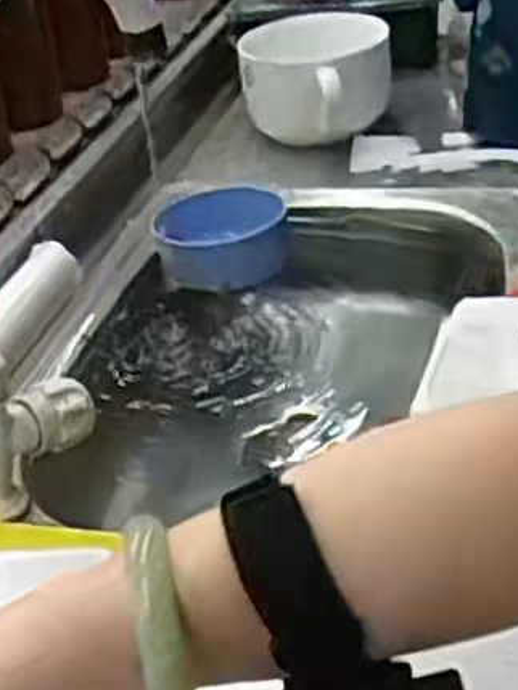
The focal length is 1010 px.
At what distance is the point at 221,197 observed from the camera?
865 mm

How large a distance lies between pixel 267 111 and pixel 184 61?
29.4 centimetres

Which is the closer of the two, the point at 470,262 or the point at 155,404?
the point at 155,404

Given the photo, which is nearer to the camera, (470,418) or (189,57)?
(470,418)

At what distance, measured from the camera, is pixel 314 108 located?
0.930m

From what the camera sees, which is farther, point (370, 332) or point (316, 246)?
point (316, 246)

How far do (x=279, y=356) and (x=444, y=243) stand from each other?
197 mm

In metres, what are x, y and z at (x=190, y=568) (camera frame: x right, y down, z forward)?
(-0.021, 0.070, 0.313)

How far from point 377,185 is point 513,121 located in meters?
0.159

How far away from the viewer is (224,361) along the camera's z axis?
72.4cm

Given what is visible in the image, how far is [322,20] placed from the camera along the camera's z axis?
1042 mm

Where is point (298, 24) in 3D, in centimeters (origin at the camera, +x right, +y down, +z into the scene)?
(3.9, -31.8, 101.4)

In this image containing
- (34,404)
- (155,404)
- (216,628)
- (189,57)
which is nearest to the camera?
(216,628)

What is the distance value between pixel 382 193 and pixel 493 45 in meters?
0.158

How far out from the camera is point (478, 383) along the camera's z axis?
2.028 ft

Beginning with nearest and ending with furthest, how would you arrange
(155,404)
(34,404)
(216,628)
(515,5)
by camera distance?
1. (216,628)
2. (34,404)
3. (155,404)
4. (515,5)

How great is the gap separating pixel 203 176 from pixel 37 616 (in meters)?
0.768

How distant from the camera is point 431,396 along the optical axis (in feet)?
2.042

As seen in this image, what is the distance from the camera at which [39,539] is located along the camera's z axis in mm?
529

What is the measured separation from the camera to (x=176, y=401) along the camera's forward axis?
0.695 metres

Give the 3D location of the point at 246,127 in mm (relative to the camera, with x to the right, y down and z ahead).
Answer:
(-12, -216, 1013)

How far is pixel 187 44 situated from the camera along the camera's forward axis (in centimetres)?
124.3

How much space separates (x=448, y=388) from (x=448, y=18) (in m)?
0.622
